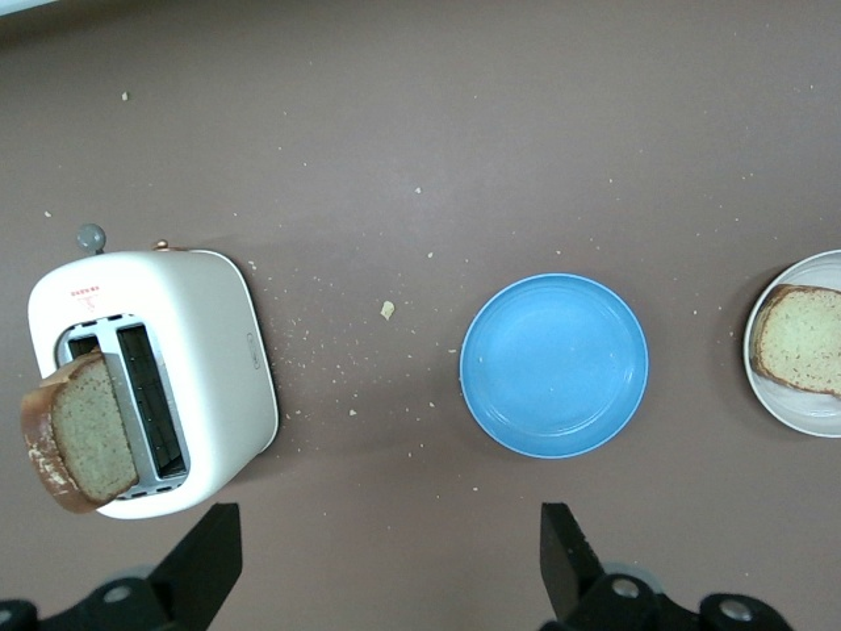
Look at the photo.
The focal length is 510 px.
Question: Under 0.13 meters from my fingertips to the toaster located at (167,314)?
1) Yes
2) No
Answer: 2)

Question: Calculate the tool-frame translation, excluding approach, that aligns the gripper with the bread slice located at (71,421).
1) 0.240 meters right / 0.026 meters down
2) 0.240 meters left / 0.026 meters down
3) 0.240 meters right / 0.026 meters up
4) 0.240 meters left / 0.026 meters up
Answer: 2)

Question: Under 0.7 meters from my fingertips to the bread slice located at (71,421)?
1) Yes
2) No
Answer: 1)

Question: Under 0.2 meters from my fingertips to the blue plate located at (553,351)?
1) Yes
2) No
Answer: 2)

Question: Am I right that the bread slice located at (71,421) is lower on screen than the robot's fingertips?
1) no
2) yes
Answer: 1)

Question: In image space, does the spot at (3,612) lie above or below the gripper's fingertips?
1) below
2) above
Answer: 1)

